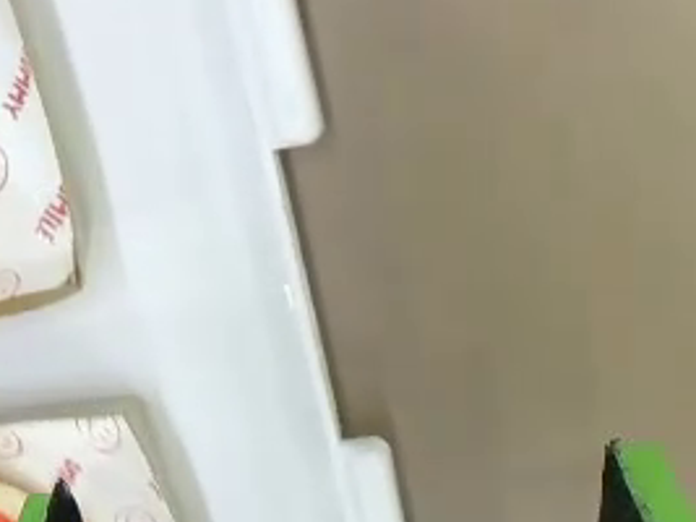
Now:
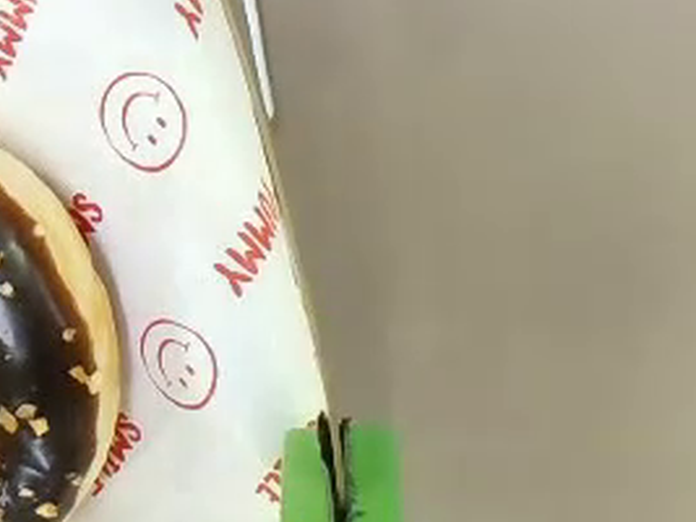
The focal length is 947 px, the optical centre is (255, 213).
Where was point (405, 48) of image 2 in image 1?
[523, 11]
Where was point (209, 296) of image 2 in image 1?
moved
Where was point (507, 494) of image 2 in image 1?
out of view
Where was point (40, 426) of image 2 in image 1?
moved
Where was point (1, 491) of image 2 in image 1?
moved
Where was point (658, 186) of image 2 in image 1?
out of view
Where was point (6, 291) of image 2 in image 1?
moved
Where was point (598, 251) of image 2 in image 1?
out of view
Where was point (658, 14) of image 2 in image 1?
out of view
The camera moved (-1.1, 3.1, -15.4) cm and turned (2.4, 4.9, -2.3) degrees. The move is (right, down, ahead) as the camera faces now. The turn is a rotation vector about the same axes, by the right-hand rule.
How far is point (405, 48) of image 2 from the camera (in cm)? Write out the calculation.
Same point in image 1: (523, 11)
Lens distortion: too large to triangulate
Estimated depth ≈ 43.6 cm
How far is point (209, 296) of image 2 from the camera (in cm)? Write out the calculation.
Same point in image 1: it moved, so can't triangulate
Estimated depth ≈ 16.6 cm
